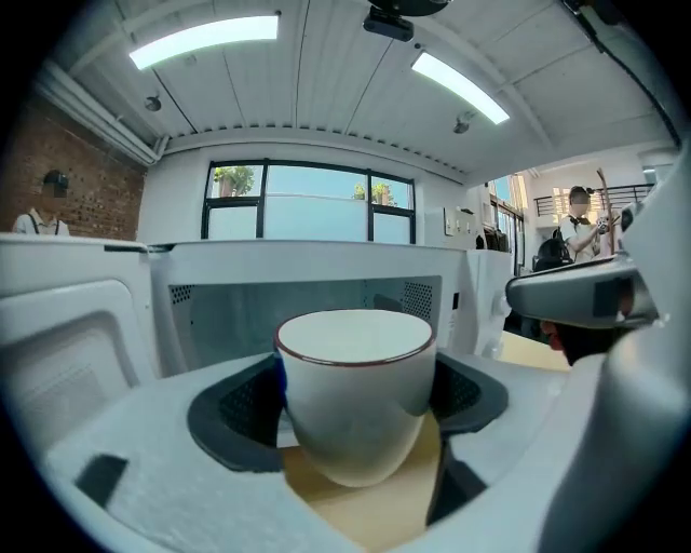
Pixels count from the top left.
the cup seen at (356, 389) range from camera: 3 inches
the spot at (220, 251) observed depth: 5 inches
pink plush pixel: pink plush not found
